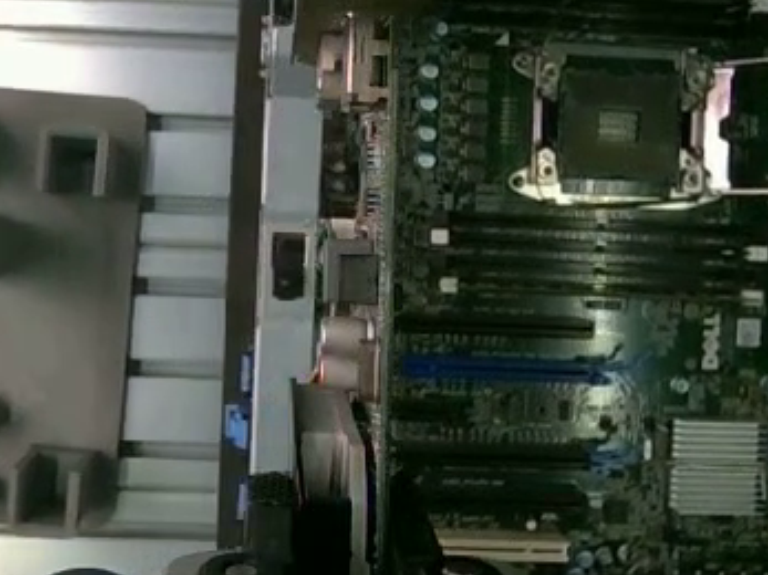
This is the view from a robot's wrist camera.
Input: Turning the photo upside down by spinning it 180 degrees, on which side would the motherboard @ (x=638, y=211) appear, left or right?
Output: Left.
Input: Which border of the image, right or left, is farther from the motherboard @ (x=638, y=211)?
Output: Left.
